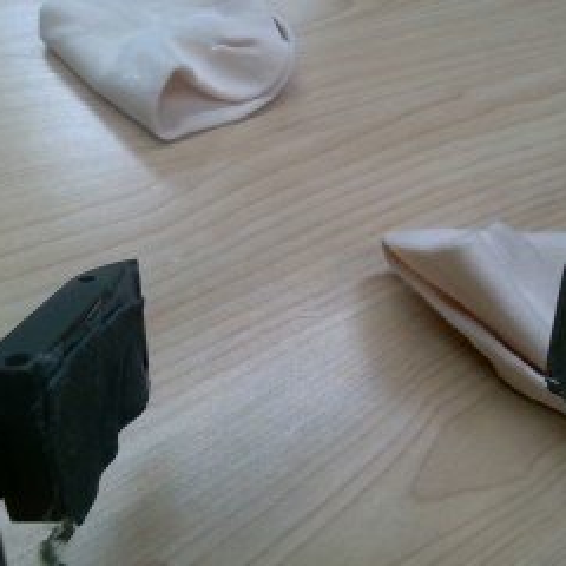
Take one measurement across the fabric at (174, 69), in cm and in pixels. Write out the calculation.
Actual span ~ 8.7 cm
Edges: (74, 69), (291, 69)
Span in the image = 291 - 74 = 217 px
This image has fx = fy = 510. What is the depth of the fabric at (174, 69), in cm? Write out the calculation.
Depth = focal length * actual span / span in the image = 510 * 8.7 / 217 = 20.4 cm
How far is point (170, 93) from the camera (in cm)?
18.8
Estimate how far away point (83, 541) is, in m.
0.11
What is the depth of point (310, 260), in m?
0.17
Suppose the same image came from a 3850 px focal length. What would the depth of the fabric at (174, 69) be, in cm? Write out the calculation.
Depth = focal length * actual span / span in the image = 3850 * 8.7 / 217 = 154.4 cm
